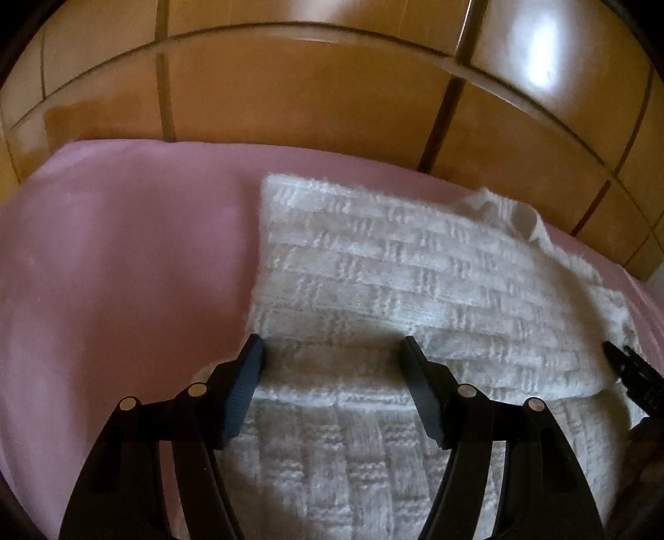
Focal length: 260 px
[INFO] pixel of the pink bedspread: [124, 257]
[INFO] can see the white knitted sweater: yes
[INFO] the surface at [460, 396] depth from viewpoint: 7 cm
[INFO] glossy wooden headboard in frame: yes
